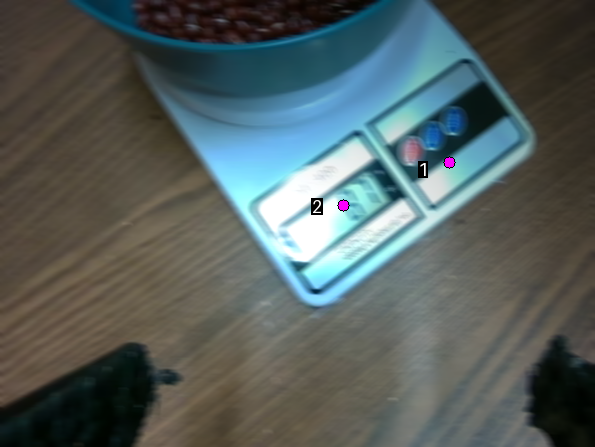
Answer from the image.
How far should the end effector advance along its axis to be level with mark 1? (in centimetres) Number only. 13.2
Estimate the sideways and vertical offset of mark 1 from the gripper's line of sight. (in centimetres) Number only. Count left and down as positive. -5.1, -0.9
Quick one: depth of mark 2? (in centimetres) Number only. 20.2
